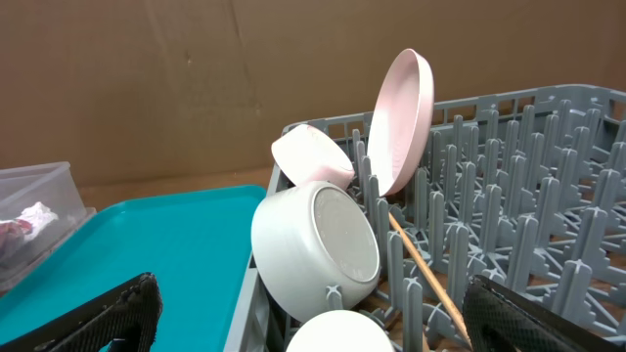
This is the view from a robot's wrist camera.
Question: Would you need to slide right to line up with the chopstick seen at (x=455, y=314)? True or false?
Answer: True.

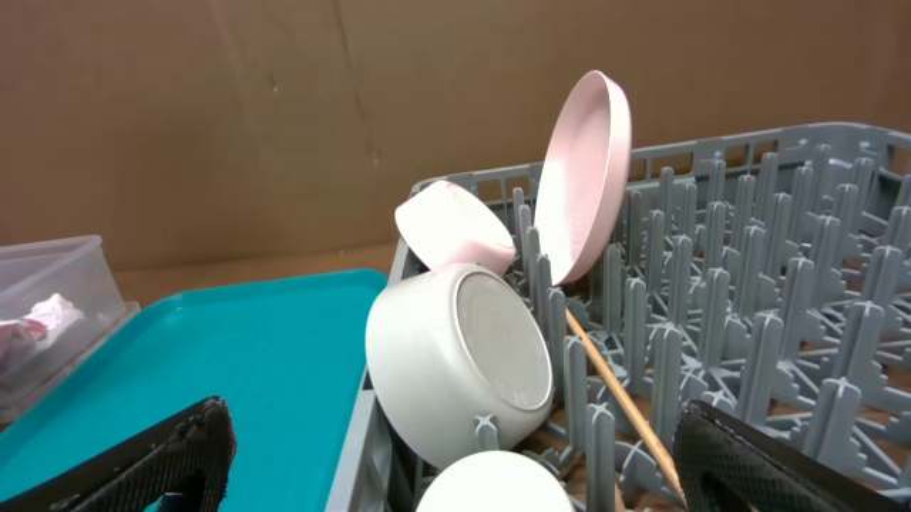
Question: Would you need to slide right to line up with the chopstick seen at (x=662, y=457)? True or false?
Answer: True.

